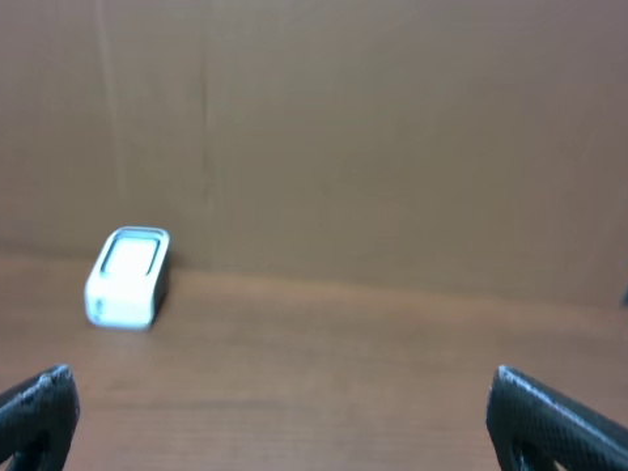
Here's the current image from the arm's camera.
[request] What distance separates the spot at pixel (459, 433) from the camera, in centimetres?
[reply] 46.5 cm
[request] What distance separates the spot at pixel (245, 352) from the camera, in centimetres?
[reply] 54.1 cm
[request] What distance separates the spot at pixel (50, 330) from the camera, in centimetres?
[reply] 54.1 cm
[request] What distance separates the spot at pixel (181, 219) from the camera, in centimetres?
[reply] 67.6 cm
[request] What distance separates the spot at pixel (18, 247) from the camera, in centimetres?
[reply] 71.5 cm
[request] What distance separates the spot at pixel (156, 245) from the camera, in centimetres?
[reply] 59.6 cm
